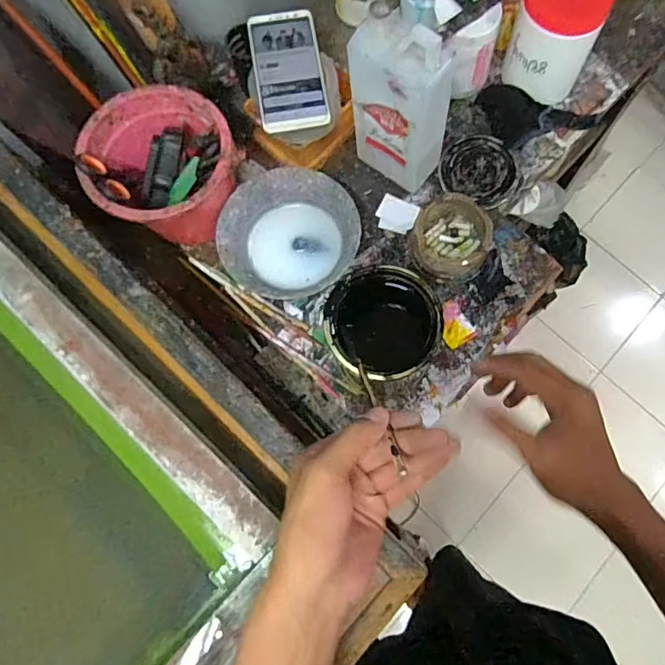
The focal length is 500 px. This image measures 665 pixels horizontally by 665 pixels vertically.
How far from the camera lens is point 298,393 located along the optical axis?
0.59 meters

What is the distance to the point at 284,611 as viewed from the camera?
0.969 ft

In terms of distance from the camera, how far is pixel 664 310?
4.393ft

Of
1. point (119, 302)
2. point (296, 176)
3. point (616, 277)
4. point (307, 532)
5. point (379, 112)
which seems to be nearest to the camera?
point (307, 532)

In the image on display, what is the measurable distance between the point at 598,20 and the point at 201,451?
0.62 m

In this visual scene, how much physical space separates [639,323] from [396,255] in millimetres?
1093

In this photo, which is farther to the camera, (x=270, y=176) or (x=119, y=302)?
(x=270, y=176)

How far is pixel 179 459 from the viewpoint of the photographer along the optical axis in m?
0.40

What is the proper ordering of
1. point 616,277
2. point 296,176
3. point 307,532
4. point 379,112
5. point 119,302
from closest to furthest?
point 307,532 → point 119,302 → point 379,112 → point 296,176 → point 616,277

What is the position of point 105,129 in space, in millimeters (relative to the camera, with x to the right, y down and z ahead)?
(-233, -214, 561)

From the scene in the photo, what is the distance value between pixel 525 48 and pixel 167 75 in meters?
0.42

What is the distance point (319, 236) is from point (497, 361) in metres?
0.30

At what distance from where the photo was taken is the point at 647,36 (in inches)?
26.65

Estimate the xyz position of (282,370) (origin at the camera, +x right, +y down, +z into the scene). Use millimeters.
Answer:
(-54, 43, 596)

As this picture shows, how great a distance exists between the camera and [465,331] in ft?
1.93

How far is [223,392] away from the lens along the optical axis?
45.1 cm

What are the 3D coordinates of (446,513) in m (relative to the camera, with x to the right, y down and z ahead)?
(0.294, 0.456, 1.258)

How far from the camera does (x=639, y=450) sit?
128.8 centimetres

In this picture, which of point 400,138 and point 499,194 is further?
point 499,194

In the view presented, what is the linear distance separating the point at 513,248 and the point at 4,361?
534mm

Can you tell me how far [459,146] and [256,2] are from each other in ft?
1.32

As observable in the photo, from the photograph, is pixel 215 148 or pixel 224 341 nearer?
pixel 215 148

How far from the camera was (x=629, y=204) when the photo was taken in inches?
57.27
